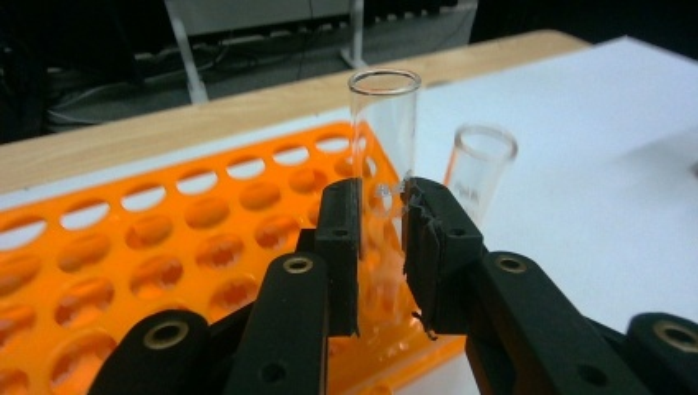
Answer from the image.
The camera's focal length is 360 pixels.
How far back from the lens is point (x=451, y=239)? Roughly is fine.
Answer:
7 cm
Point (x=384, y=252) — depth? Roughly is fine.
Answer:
8 cm
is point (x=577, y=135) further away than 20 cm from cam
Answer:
Yes
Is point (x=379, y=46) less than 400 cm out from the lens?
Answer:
Yes
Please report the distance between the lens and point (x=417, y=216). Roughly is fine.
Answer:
8 cm
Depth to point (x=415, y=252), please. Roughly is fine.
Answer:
8 cm
